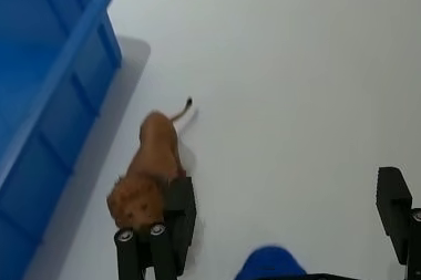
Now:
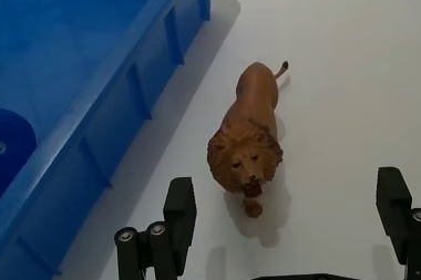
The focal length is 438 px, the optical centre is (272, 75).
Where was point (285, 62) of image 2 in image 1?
[189, 99]
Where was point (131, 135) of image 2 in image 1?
[56, 191]
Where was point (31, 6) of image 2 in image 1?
out of view
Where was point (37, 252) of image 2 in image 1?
out of view
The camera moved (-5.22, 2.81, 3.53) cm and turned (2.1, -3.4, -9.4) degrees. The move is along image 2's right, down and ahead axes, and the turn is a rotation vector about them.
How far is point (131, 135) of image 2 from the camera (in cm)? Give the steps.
Same point in image 1: (56, 191)
Lens distortion: small
Corrected for the turn = (56, 191) rotated by (-2.1, 3.4, 9.4) degrees = (69, 171)
Parallax in x = 69 - 131 = -62 px
Pixels from centre = 69 - 272 = -203 px
Depth = (focal length * move right - pixels from centre * move ahead) / parallax = (438 * (-5.22) - (-203) * 3.53) / (-62) = (-2286.36 - (-716.59)) / (-62) = -1569.77 / (-62) = 25.3 cm
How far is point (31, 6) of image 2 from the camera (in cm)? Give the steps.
Same point in image 1: out of view, so can't triangulate
Depth by eye ~ 31.3 cm
